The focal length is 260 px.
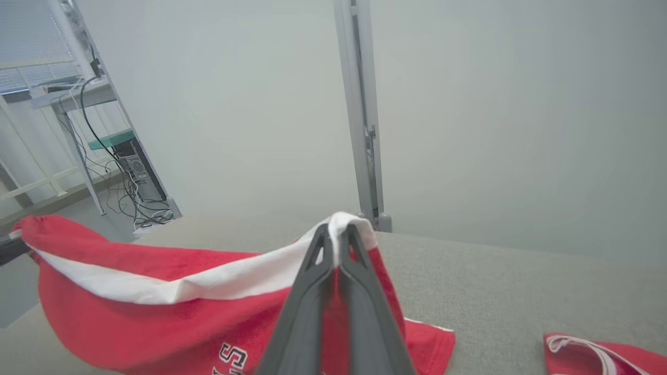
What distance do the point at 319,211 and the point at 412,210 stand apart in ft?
0.96

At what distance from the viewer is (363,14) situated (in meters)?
0.52

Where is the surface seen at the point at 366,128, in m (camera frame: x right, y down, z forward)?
(0.088, -0.147, 0.646)

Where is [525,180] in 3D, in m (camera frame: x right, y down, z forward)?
(0.403, -0.013, 0.520)

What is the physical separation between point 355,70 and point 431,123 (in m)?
0.21

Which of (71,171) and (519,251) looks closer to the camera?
(519,251)

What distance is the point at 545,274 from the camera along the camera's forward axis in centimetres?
31.9

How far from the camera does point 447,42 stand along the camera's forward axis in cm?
47.8

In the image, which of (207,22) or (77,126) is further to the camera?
(77,126)

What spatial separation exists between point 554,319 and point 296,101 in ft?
2.14

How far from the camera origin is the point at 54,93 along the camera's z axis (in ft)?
3.49

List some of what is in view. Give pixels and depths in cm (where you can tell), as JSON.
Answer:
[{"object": "garment", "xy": [131, 307]}, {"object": "computer", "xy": [135, 176], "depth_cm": 134.2}]

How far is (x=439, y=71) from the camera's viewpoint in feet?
1.66

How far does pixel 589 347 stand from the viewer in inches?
7.86

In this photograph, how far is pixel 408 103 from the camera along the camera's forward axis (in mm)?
567

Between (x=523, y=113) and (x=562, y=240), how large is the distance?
29.7cm

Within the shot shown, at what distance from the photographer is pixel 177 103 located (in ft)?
2.92

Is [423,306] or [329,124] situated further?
[329,124]
